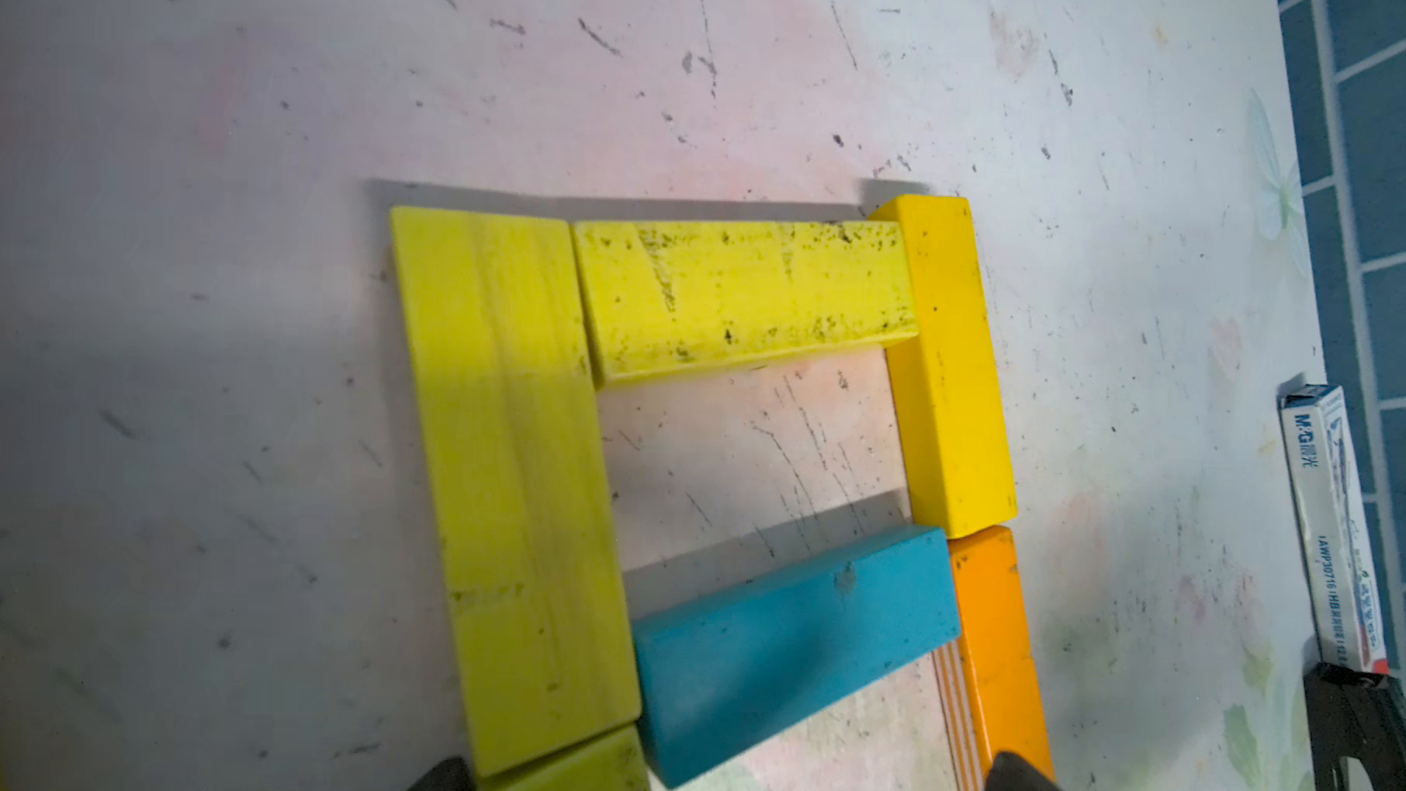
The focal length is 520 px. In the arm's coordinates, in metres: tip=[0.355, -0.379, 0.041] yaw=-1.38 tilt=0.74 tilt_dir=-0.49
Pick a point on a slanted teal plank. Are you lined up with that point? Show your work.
Slanted teal plank: pixel (793, 646)
Where the gripper would land if it went straight down: (699, 739)
Error right in the picture ~ 0.022 m
Error up in the picture ~ 0.015 m
Picture right, in the arm's axes = (cos(yaw), sin(yaw)) = (cos(-1.38), sin(-1.38)) = (0.190, -0.982)
Picture up, in the arm's axes = (-sin(yaw), cos(yaw)) = (0.982, 0.190)
Move = error right * picture right + error up * picture up = 0.022 * (0.190, -0.982) + 0.015 * (0.982, 0.190) = (0.019, -0.019) m
New position = tip + move = (0.355, -0.379) + (0.019, -0.019) = (0.374, -0.398) m
Length of the move = sqrt(0.019**2 + (-0.019)**2) = 0.027 m
Lined up (within 0.02 m)? 0.027 >= 0.02, so no
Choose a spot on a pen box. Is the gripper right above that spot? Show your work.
Pen box: pixel (1330, 532)
Where the gripper would land if it went straight down: (699, 739)
Error right in the picture ~ 0.396 m
Error up in the picture ~ 0.032 m
Picture right, in the arm's axes = (cos(yaw), sin(yaw)) = (cos(-1.38), sin(-1.38)) = (0.190, -0.982)
Picture up, in the arm's axes = (-sin(yaw), cos(yaw)) = (0.982, 0.190)
Move = error right * picture right + error up * picture up = 0.396 * (0.190, -0.982) + 0.032 * (0.982, 0.190) = (0.107, -0.383) m
New position = tip + move = (0.355, -0.379) + (0.107, -0.383) = (0.462, -0.762) m
Length of the move = sqrt(0.107**2 + (-0.383)**2) = 0.398 m
Lined up (within 0.02 m)? 0.398 >= 0.02, so no
